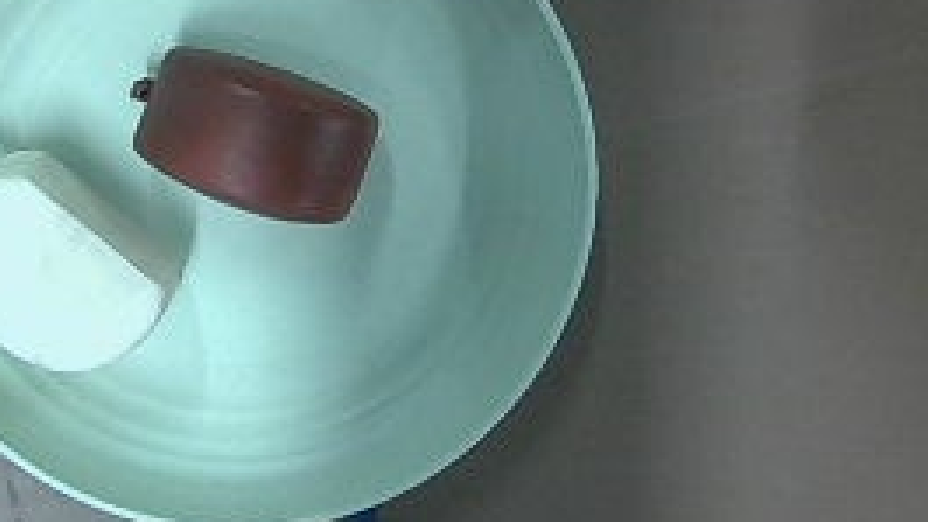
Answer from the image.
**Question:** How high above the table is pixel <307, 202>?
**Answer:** It's 4.1 cm up.

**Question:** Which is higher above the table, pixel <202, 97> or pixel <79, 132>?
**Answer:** Pixel <202, 97> is higher.

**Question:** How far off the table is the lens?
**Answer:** It's 45.8 cm up.

